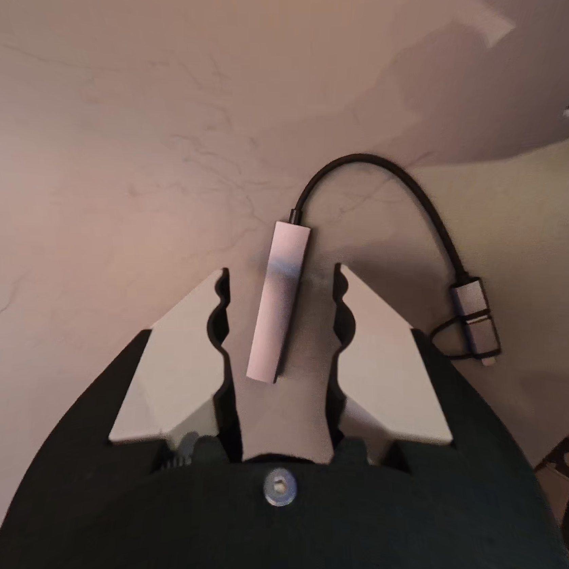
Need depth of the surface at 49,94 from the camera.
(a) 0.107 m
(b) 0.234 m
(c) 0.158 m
c
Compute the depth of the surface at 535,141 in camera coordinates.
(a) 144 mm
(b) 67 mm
a
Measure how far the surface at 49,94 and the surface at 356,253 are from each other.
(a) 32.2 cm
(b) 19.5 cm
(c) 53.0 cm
b
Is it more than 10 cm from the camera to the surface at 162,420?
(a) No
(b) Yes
a
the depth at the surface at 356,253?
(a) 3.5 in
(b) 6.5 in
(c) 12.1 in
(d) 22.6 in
b
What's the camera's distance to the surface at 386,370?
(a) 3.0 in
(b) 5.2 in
a
